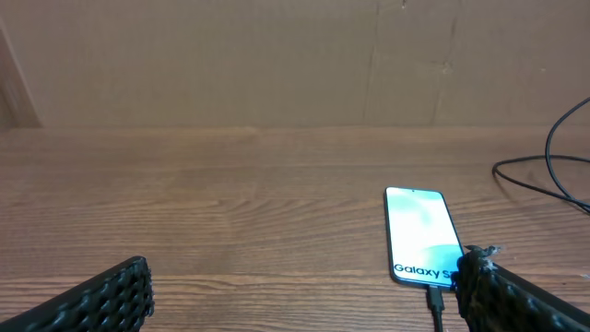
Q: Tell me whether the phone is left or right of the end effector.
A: Right.
